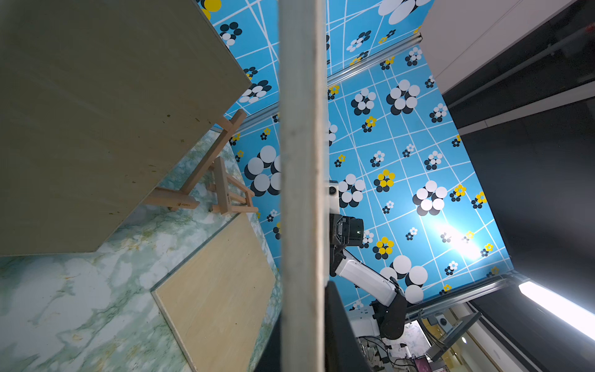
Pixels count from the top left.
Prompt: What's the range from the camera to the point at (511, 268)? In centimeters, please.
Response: Somewhere near 84.3cm.

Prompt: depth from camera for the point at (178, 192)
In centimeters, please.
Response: 45.4cm, roughly.

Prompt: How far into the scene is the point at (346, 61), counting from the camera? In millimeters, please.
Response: It's about 836mm away.

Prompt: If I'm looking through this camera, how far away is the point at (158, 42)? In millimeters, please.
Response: The camera is 188mm from the point at (158, 42).

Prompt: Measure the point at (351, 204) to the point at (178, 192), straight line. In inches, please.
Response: Just about 26.7in.

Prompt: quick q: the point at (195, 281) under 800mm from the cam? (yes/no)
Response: yes

